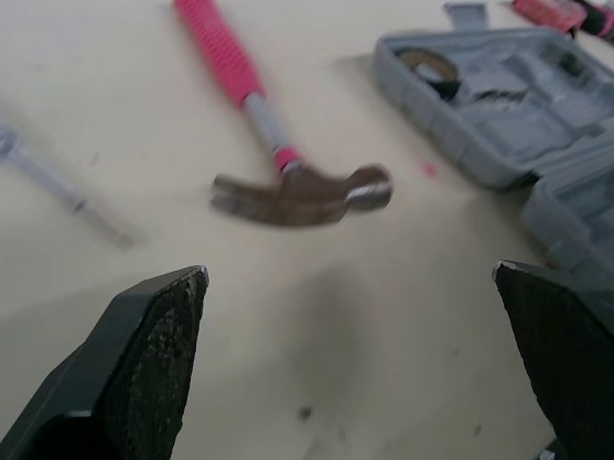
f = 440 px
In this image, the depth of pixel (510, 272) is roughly 0.10 m.
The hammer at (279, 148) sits 0.18 m from the camera.
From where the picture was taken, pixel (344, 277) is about 0.16 m away.
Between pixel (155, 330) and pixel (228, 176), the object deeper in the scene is pixel (228, 176).
